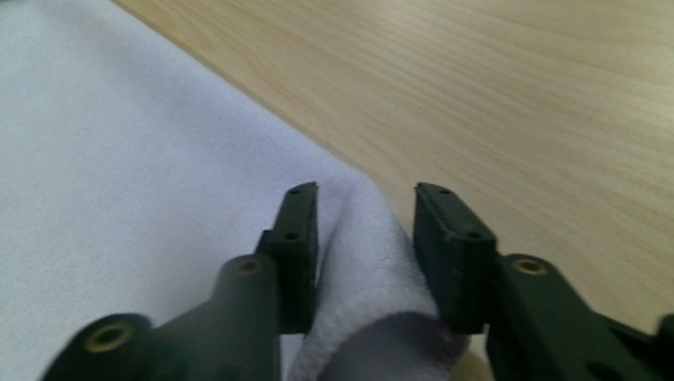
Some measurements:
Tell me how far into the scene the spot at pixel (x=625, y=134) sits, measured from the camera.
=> around 0.124 meters
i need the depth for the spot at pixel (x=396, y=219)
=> around 0.102 meters
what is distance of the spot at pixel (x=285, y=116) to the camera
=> around 0.153 meters
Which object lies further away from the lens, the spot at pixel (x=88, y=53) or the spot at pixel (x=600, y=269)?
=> the spot at pixel (x=88, y=53)
